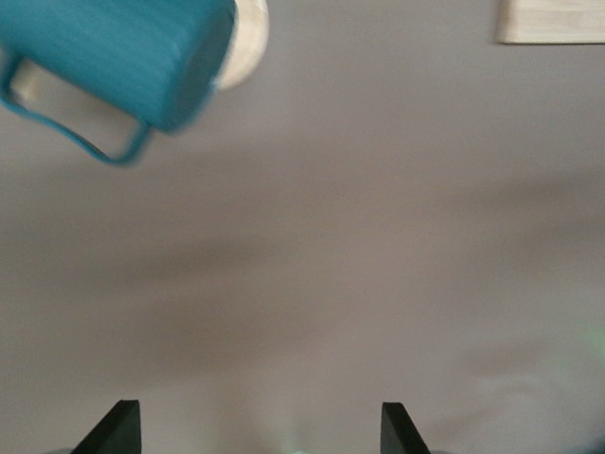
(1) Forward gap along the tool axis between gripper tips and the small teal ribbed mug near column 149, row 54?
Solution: 5.5 cm or so.
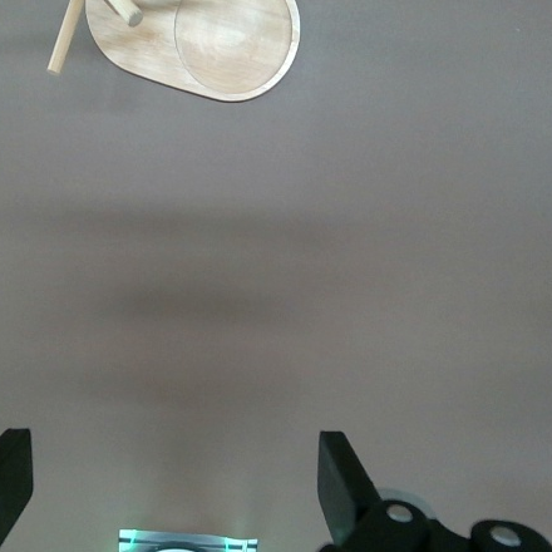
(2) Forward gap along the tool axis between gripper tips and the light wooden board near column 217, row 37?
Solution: 35.1 cm or so.
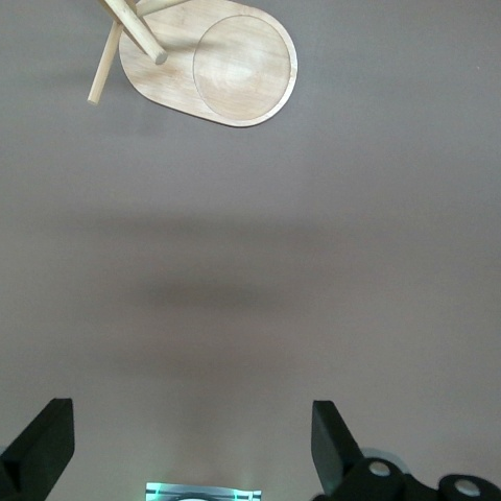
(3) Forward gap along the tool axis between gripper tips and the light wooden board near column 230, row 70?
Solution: 35.1 cm or so.
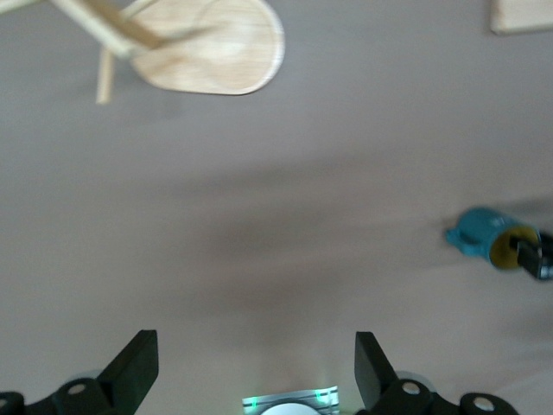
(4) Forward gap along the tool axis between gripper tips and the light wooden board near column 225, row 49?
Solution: 33.4 cm or so.
